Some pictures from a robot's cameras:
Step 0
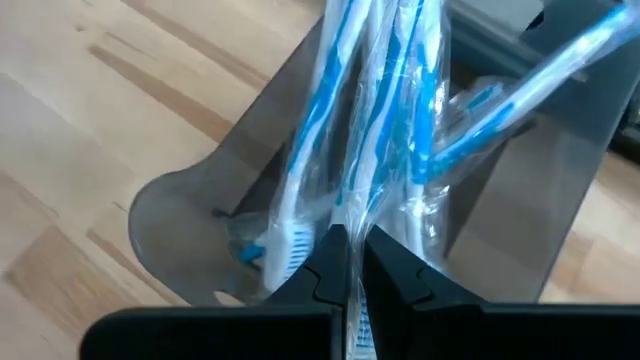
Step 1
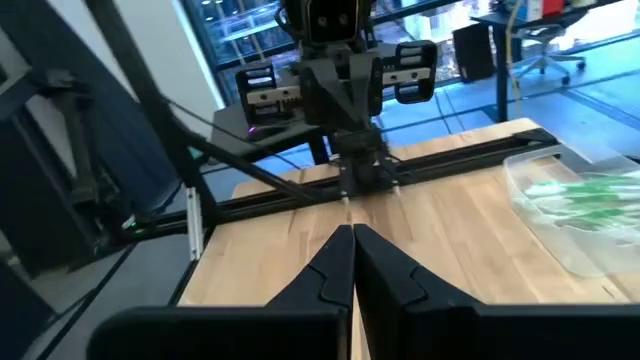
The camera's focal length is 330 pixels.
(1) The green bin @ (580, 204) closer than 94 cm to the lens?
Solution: yes
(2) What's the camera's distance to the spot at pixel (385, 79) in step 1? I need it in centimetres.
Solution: 30.1 cm
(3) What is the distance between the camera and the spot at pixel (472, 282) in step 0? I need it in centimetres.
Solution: 18.6 cm
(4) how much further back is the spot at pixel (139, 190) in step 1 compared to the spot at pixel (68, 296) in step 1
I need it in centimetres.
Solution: 65.9 cm
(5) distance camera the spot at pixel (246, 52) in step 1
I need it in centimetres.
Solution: 353.2 cm
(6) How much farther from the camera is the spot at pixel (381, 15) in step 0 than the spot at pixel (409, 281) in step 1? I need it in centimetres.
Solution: 6.9 cm
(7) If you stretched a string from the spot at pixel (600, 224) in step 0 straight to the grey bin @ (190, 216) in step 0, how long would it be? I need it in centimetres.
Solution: 25.1 cm
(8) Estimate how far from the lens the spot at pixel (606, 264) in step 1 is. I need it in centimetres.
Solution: 40.4 cm
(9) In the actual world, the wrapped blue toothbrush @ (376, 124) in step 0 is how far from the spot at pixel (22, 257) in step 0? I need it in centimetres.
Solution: 21.4 cm
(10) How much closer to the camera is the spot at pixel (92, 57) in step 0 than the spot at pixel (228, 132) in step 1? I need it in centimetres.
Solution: 88.6 cm
